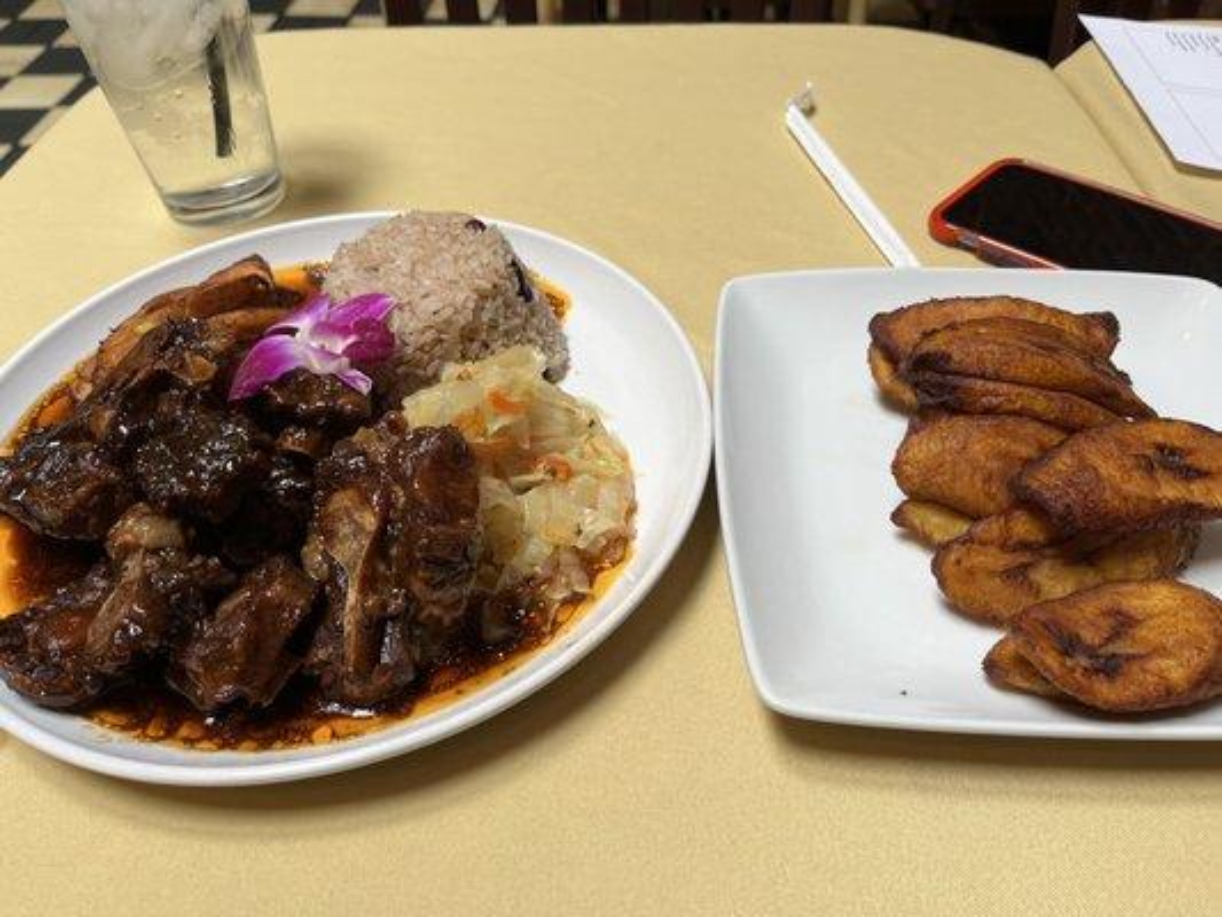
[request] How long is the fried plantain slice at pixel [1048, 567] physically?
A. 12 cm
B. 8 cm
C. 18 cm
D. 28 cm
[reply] B.
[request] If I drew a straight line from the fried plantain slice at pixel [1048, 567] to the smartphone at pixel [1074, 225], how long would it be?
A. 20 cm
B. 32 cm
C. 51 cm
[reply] A.
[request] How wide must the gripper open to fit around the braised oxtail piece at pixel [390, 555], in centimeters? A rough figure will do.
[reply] 5 cm
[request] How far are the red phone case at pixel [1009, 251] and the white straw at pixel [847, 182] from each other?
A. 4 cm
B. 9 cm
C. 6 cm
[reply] B.
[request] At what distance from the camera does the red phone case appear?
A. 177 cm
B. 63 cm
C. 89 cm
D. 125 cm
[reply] B.
